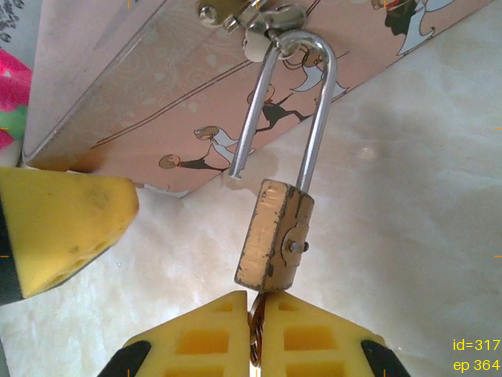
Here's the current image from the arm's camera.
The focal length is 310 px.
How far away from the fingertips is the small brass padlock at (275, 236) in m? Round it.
0.03
